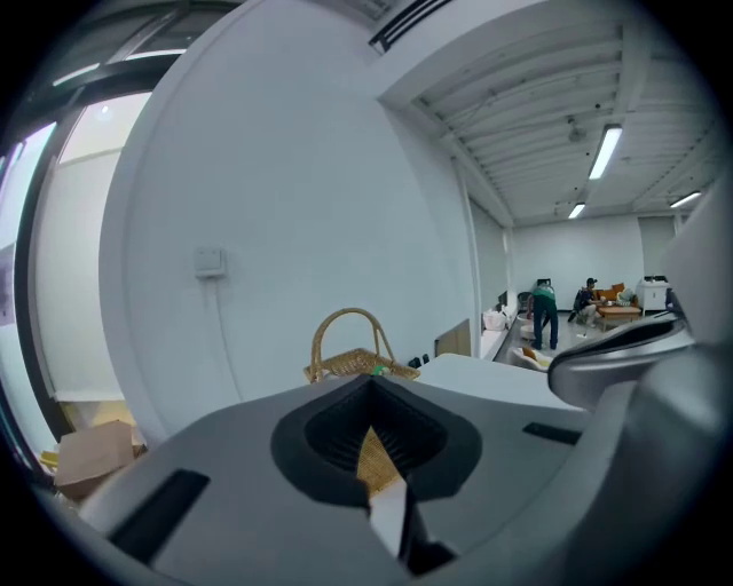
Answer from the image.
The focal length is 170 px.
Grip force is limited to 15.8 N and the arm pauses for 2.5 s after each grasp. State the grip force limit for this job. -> The grip force limit is 15.8 N.
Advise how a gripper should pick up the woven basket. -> Grip the arched handle near its top centre and lift slowly so the basket stays level.
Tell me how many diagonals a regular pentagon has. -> A regular pentagon has five diagonals.
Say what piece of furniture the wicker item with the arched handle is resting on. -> The wicker item is resting on a white table.
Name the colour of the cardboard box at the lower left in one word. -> Brown
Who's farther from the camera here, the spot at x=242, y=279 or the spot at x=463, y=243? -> The spot at x=463, y=243.
